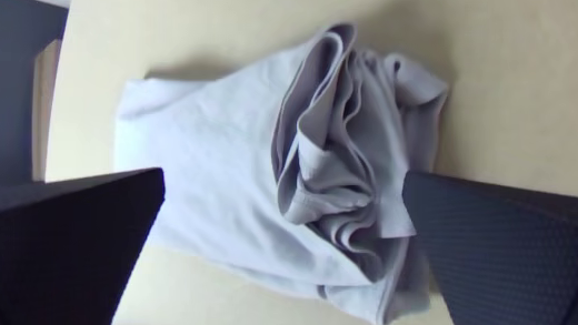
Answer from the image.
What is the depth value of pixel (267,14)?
I'd say 30.0 centimetres.
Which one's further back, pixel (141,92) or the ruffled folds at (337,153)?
Looks like pixel (141,92).
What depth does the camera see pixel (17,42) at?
Estimated at 121.5 centimetres.
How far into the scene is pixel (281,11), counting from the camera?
Maybe 29.2 centimetres.
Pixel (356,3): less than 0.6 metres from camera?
yes
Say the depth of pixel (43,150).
Looks like 123.1 centimetres.
